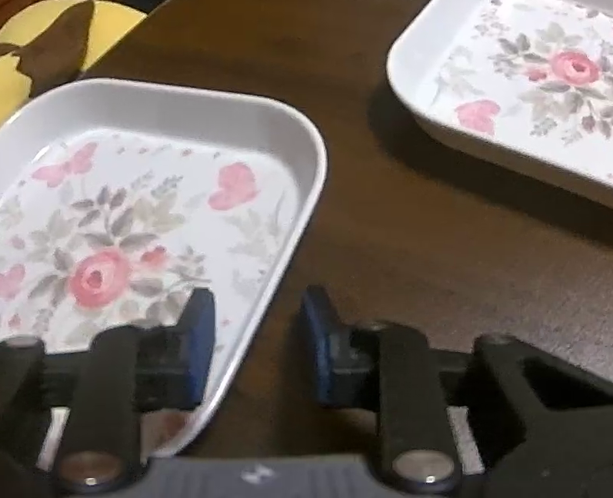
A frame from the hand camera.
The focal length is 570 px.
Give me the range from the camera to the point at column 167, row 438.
It's 14.5 centimeters away.
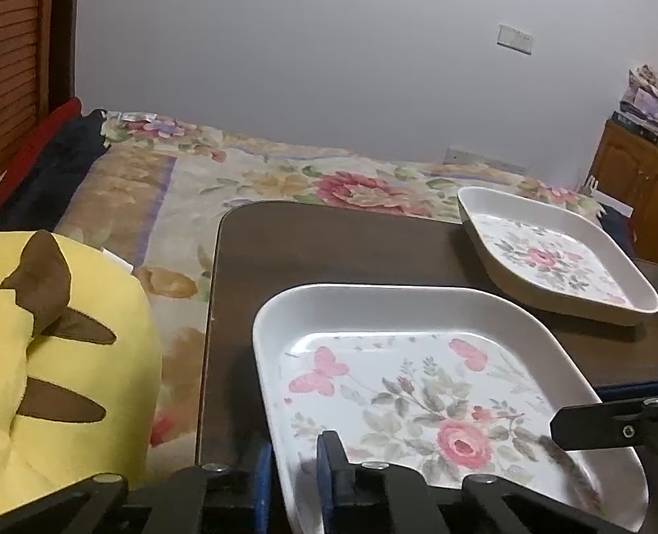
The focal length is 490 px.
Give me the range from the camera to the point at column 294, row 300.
It's 21.5 centimeters away.
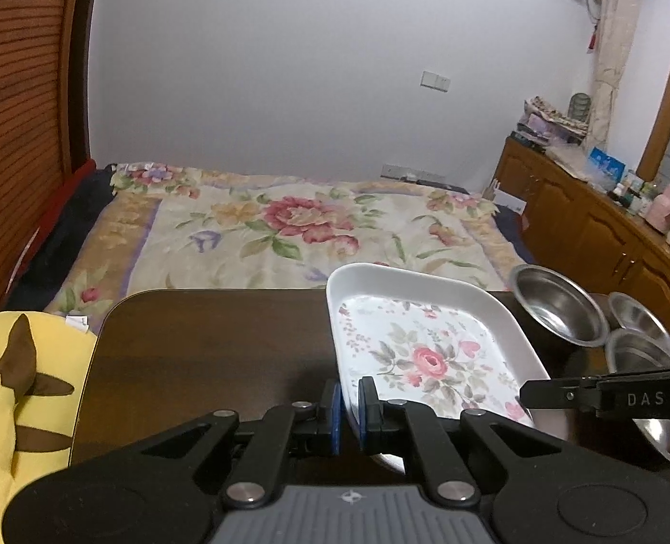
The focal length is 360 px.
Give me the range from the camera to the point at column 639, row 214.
It's 129.1 centimeters away.
